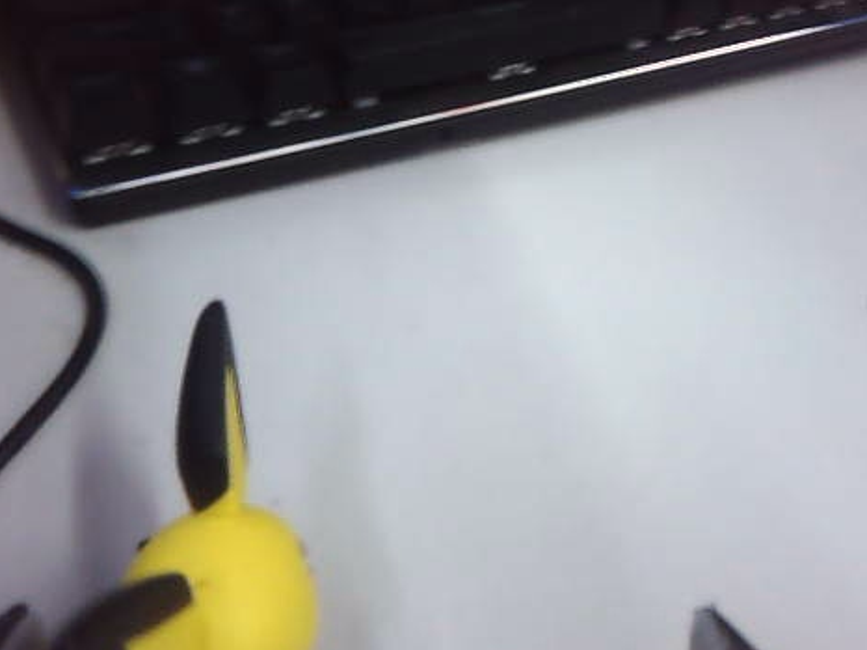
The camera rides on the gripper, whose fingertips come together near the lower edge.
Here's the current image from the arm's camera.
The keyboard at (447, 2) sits 8 inches from the gripper's fingertips.
